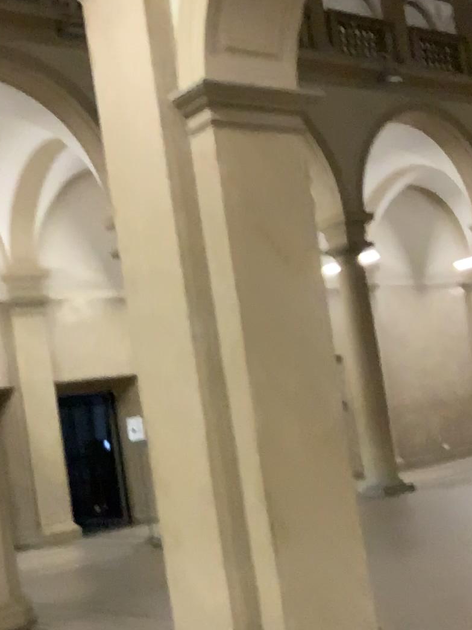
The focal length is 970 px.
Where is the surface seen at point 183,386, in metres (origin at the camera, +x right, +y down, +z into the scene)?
(-0.26, 0.36, 4.82)

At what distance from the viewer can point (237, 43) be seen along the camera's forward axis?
16.4 feet

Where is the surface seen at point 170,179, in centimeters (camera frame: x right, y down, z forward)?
(-34, -69, 497)

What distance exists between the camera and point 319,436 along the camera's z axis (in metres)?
4.86

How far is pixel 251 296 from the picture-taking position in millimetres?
4915

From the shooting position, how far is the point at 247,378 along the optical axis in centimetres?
482

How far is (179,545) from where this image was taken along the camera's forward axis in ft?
16.0

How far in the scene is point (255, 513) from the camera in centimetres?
472

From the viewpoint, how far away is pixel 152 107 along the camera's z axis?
5.03 metres

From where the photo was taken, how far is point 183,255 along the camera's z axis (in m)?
4.95

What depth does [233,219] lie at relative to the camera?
16.3 feet
